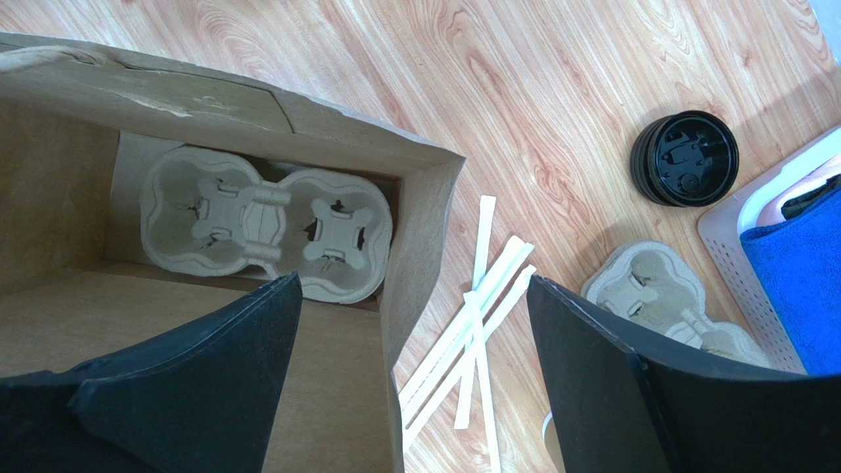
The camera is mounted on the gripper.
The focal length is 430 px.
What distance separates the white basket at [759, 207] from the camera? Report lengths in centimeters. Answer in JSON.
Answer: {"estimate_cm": 34.4}
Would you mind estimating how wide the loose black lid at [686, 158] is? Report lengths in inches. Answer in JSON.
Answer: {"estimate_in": 3.9}
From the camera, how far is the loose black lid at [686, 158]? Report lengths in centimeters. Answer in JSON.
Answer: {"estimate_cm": 41.1}
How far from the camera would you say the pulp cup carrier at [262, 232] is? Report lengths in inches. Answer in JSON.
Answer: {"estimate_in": 14.7}
